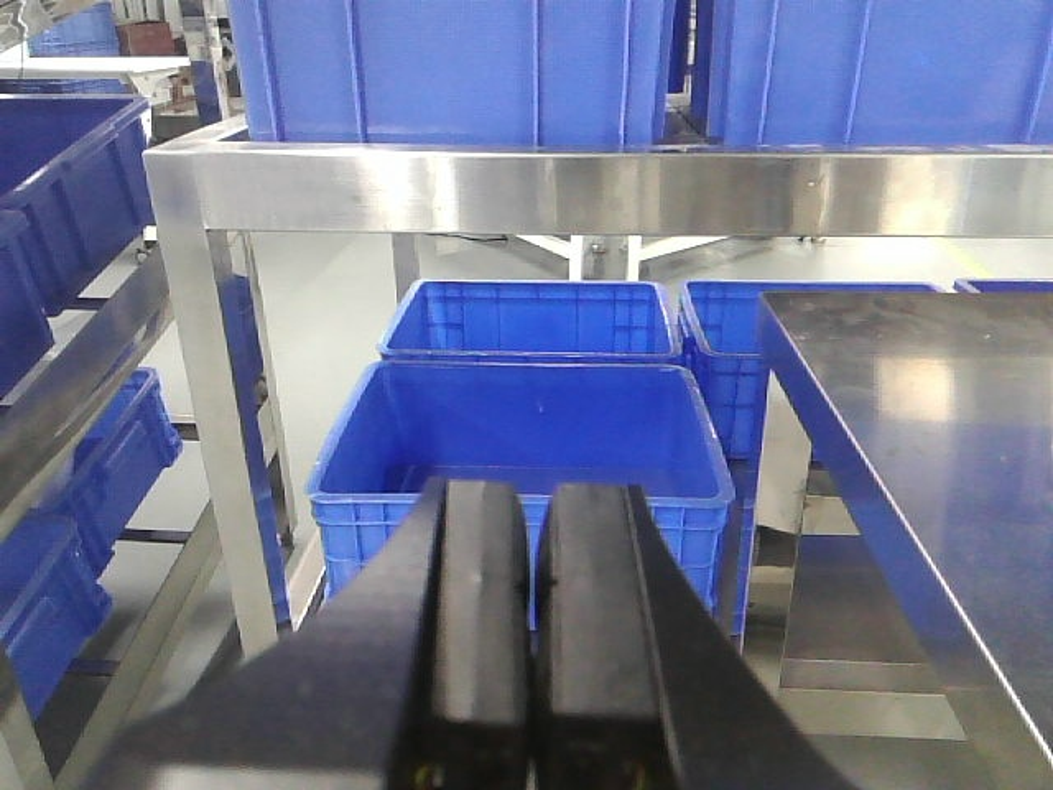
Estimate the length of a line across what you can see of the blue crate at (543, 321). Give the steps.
Physical size ≈ 39.1 cm
Edge pixels: (394, 320), (673, 322)
Apparent size = sqrt((673 - 394)^2 + (322 - 320)^2) = 279 px
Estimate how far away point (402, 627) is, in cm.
7.8
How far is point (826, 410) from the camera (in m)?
0.497
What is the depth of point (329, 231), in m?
0.554
